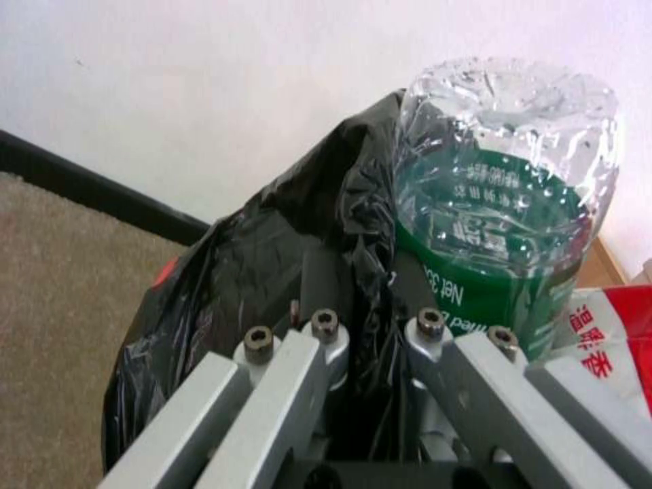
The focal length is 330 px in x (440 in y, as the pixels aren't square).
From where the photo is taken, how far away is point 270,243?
0.14 metres

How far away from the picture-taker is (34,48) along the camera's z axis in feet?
1.09

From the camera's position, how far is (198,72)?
36.4cm

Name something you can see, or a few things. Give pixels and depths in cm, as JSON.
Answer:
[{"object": "bag", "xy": [272, 237], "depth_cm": 13.8}]

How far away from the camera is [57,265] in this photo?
0.42 meters

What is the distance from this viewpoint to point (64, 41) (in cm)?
33.2

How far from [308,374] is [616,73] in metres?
0.52

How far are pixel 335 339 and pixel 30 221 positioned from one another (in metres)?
0.50

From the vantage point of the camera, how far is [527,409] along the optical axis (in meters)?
0.07

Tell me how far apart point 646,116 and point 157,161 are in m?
0.66

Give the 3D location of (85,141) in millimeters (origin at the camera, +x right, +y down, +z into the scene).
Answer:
(-298, -96, 412)

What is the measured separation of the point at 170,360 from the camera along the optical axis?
127mm

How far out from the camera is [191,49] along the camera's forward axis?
34.6 cm

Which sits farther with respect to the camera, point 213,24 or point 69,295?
point 69,295

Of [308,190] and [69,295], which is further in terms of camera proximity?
[69,295]

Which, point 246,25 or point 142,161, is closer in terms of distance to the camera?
point 246,25

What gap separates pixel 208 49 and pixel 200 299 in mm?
281

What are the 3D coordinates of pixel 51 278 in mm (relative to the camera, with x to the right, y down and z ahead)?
(-341, 33, 412)
